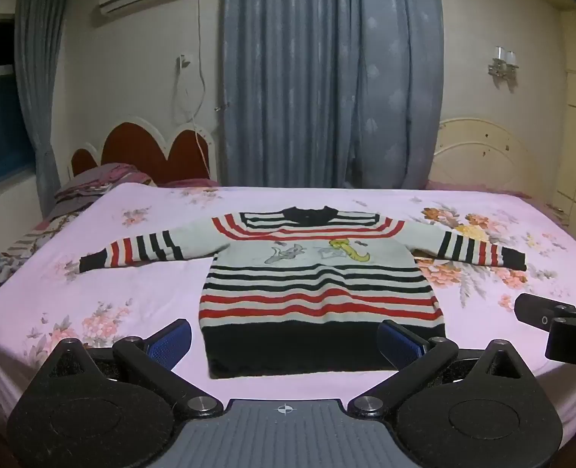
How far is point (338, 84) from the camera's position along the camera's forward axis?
5.840 feet

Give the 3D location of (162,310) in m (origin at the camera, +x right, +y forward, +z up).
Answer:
(-0.222, 0.453, -0.132)

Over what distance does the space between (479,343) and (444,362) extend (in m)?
0.422

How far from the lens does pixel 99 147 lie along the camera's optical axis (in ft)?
6.555

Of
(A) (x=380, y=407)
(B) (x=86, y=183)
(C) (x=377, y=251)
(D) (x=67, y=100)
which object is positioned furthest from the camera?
(D) (x=67, y=100)

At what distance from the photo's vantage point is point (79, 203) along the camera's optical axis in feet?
4.745

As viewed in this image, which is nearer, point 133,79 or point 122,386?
point 122,386

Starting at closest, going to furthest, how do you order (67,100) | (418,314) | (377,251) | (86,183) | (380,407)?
(380,407) < (418,314) < (377,251) < (86,183) < (67,100)

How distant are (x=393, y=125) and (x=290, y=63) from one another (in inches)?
33.22

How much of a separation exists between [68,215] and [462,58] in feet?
10.172

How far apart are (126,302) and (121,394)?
0.493 meters

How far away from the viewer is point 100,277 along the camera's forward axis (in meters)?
0.522

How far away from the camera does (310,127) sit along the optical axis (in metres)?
1.946

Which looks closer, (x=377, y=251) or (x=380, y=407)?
(x=380, y=407)

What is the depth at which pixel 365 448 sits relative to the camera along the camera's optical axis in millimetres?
46

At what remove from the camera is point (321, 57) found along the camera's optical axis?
173.1cm

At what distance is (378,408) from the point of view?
0.195ft

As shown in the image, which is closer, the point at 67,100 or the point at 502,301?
the point at 502,301

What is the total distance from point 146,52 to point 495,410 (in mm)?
2555

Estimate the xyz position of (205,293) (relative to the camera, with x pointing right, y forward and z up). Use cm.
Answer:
(-14.9, 49.5, -10.6)

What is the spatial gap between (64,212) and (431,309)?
199.3 cm

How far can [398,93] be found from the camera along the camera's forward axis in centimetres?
172.4

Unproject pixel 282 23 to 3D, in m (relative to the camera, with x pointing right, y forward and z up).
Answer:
(-0.040, 1.633, 1.519)
